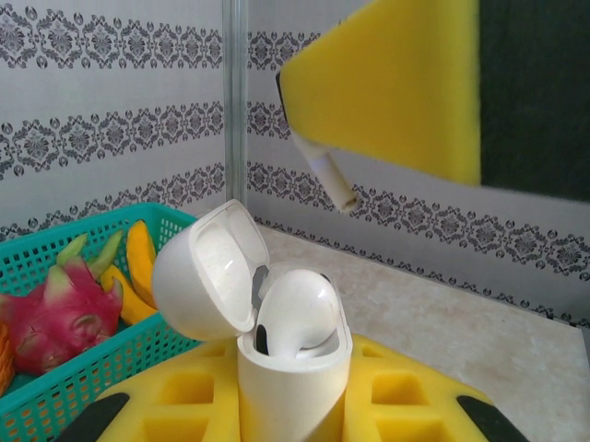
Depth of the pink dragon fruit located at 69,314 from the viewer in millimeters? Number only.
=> 350
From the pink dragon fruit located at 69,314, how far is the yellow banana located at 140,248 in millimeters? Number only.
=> 153
